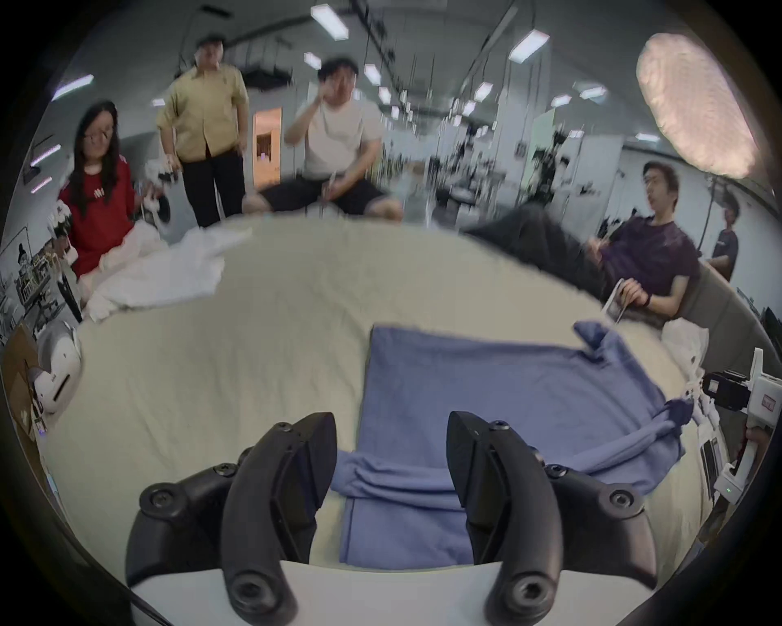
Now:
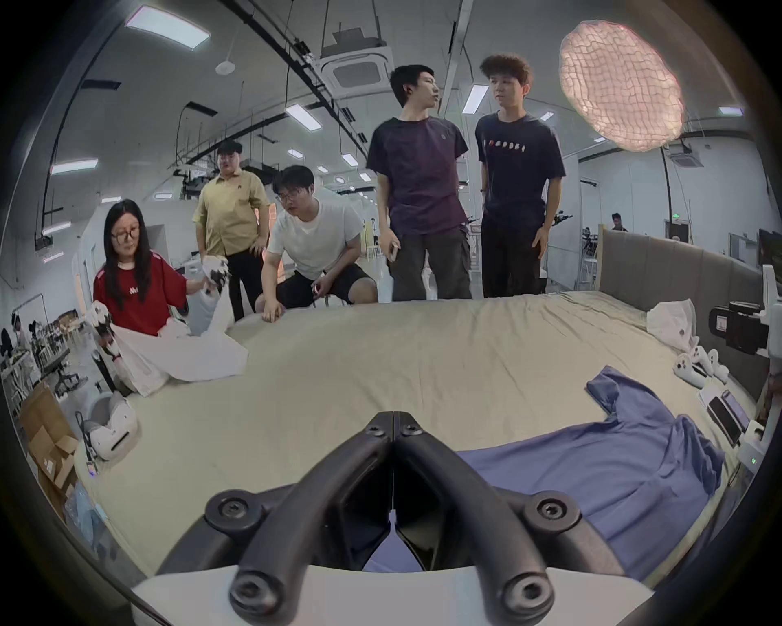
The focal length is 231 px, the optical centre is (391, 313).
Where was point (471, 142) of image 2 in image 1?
[511, 89]
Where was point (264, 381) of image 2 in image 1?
[226, 302]
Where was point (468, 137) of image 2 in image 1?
[508, 83]
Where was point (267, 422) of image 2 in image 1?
[219, 365]
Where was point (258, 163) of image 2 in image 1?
[270, 65]
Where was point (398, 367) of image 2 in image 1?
[406, 305]
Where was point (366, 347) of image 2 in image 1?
[365, 271]
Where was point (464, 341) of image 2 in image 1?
[486, 288]
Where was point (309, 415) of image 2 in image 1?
[275, 360]
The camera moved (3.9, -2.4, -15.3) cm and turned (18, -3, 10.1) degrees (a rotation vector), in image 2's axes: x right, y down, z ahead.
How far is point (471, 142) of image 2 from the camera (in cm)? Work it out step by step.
Match in image 1: (511, 89)
Lens distortion: too large to triangulate
Depth by eye ≈ 472.8 cm
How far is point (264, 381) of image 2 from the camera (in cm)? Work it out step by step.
Match in image 1: (226, 302)
Lens distortion: too large to triangulate
Depth by eye ≈ 52.8 cm
